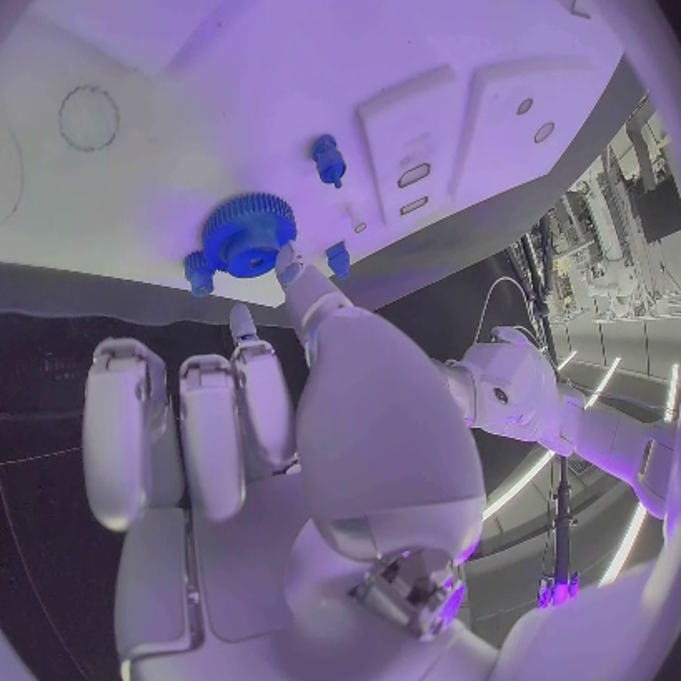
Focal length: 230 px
Input: Give me the direct distance from the surface at (433,188) to the surface at (112,273).
Output: 9.5 inches
Input: I'd like the distance from the camera to the surface at (147,227).
Output: 3.4 inches
Input: nearer the camera? the surface at (112,273) or the surface at (433,188)
Output: the surface at (112,273)
Input: Tell me: the surface at (427,172) or the surface at (200,154), which is nearer the camera?
Output: the surface at (200,154)
Input: Tell me the distance between the surface at (200,154) and the surface at (147,227).
Output: 2.0 inches
Input: How far away does the surface at (115,280) sit from the point where this was shot?
Output: 4.1 inches
Input: How far into the scene is the surface at (167,270), counting from the camera?
Output: 5.0 inches
